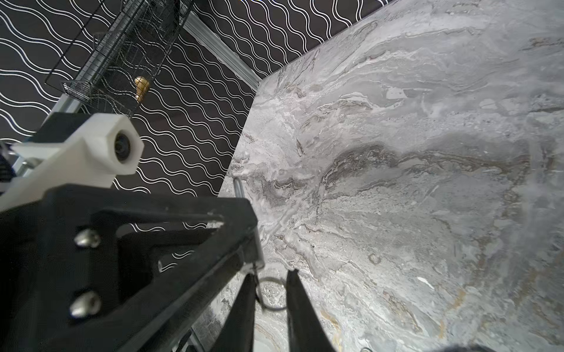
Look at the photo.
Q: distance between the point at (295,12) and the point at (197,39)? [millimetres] 329 millimetres
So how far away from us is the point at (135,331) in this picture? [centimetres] 6 centimetres
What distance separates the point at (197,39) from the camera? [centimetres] 64 centimetres
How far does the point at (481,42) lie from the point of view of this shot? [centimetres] 25 centimetres
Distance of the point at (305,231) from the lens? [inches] 13 inches
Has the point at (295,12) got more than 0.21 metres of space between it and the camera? yes
